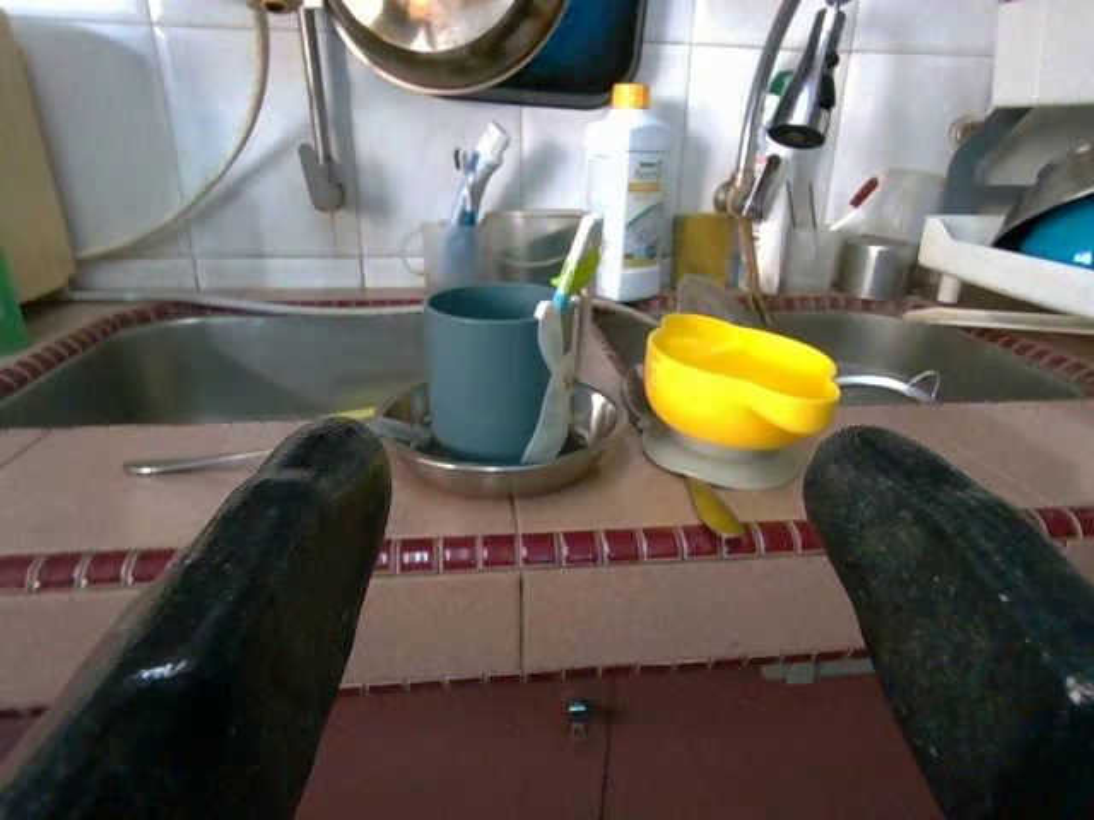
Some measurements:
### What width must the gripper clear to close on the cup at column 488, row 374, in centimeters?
6.3 cm

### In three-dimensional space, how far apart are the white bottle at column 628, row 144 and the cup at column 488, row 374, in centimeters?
45.6 cm

